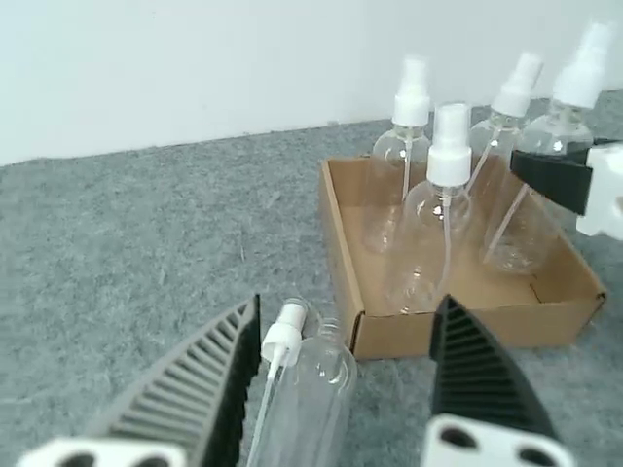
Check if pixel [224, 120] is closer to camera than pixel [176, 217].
Nope
